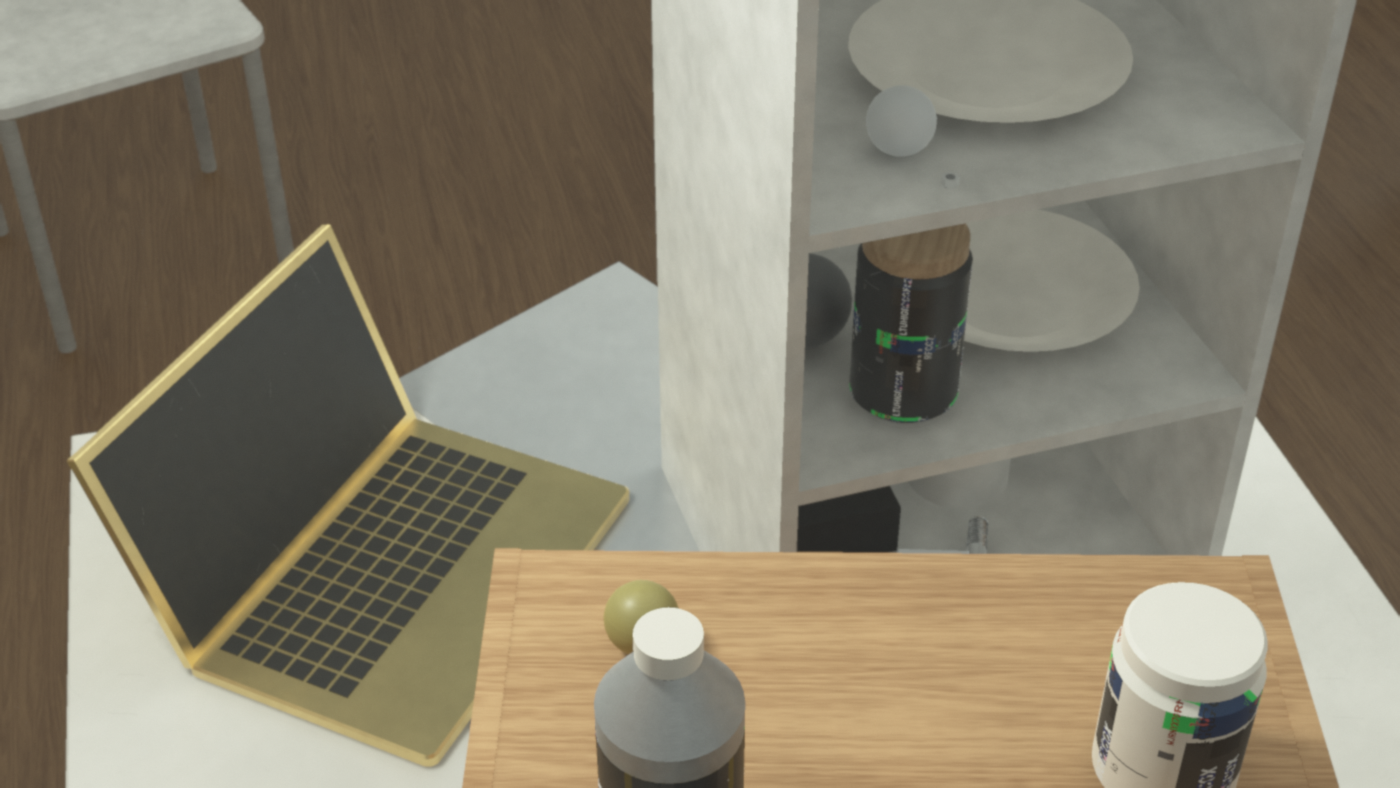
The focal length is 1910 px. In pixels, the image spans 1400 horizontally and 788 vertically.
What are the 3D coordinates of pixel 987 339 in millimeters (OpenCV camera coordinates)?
(201, -38, 1332)

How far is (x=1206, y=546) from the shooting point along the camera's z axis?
4.616ft

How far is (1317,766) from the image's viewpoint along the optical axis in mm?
940

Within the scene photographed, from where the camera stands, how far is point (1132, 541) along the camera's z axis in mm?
1484

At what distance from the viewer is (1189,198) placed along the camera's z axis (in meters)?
1.329

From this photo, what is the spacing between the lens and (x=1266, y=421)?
2919mm

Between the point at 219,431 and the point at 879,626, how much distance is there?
0.605 metres

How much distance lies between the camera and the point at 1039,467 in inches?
61.04

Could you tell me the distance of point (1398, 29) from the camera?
3.848 meters

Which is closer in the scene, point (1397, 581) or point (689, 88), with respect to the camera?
point (689, 88)

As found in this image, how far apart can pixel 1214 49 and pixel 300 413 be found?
728 mm

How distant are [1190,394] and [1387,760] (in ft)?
0.970

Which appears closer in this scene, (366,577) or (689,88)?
(689,88)

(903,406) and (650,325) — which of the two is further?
(650,325)

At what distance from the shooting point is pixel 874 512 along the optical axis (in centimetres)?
144.2

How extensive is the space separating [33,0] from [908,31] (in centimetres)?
213.4

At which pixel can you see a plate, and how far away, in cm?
(1045, 283), 139.8 cm

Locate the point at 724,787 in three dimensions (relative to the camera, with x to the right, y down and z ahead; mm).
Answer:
(11, 174, 843)
